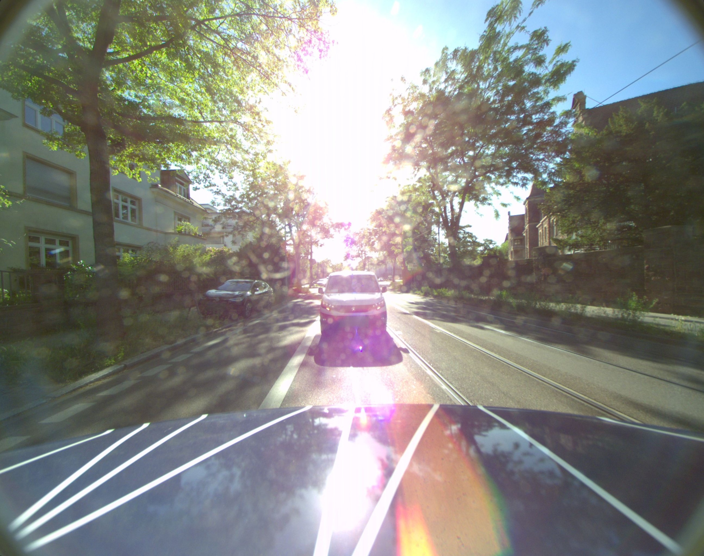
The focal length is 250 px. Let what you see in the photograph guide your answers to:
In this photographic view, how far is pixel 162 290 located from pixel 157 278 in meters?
1.37

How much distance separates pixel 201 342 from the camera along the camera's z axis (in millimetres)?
7030

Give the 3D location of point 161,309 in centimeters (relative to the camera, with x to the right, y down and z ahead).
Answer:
(-869, 130, 1117)

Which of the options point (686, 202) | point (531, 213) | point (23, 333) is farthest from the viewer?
point (531, 213)

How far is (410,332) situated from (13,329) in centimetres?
1030

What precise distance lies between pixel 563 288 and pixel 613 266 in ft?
7.65

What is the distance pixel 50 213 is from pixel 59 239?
1.20 m

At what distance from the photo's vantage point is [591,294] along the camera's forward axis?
10.3 metres

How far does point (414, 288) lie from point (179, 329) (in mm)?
20404

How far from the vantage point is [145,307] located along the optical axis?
9827 mm

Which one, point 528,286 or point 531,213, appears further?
point 531,213

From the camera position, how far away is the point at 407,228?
2657 centimetres

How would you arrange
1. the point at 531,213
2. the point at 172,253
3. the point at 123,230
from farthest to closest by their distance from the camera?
1. the point at 531,213
2. the point at 172,253
3. the point at 123,230

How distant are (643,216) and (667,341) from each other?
12.2 meters

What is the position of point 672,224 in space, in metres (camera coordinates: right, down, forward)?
(15.24, -2.70, 11.80)

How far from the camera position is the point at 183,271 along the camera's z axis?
14.1 metres

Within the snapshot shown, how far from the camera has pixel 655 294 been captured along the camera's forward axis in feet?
26.6

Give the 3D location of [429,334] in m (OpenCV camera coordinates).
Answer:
(2.21, 1.56, 7.24)

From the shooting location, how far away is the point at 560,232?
57.8 feet

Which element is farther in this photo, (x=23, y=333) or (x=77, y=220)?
(x=77, y=220)

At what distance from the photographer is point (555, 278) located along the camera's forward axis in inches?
475

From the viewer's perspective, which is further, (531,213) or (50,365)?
(531,213)

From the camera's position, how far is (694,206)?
37.4ft
